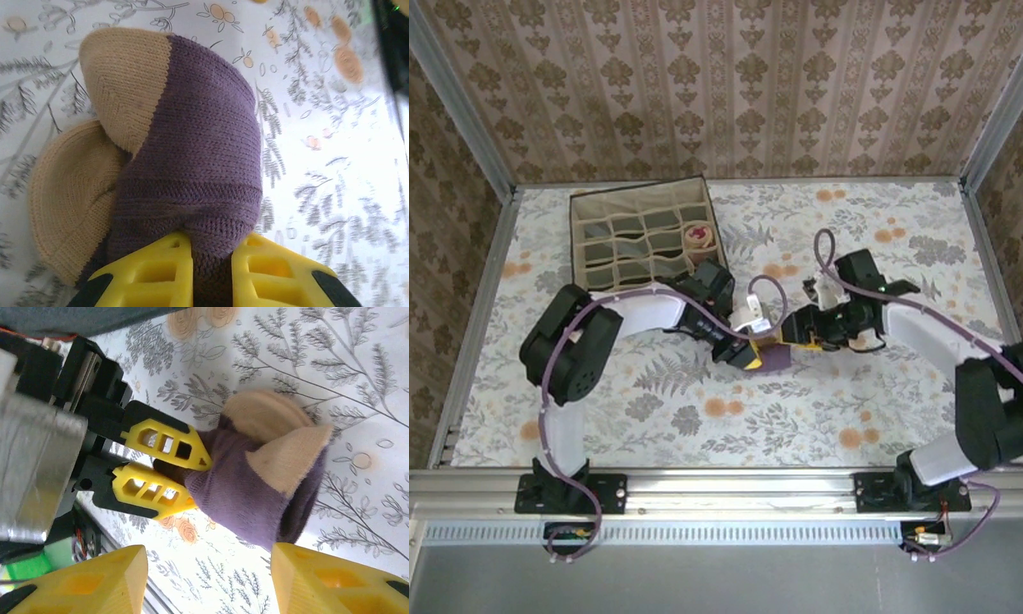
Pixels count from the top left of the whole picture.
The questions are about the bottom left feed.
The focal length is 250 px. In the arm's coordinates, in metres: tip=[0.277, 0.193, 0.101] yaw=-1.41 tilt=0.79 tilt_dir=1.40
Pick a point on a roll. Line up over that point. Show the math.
Roll: pixel (255, 492)
Going straight down, the gripper lands at: (263, 521)
Gap right in the picture ~ -0.006 m
Gap up in the picture ~ 0.012 m
Picture right, in the arm's axes = (cos(yaw), sin(yaw)) = (cos(-1.41), sin(-1.41)) = (0.160, -0.987)
Picture up, in the arm's axes = (-sin(yaw), cos(yaw)) = (0.987, 0.160)
Move = gap right * picture right + gap up * picture up = -0.006 * (0.160, -0.987) + 0.012 * (0.987, 0.160) = (0.011, 0.008) m
Target = tip + move = (0.277, 0.193) + (0.011, 0.008) = (0.288, 0.201) m
Length of the move = sqrt(0.011**2 + 0.008**2) = 0.014 m
Lined up to begin with (within 0.02 m)? 0.014 < 0.02, so yes
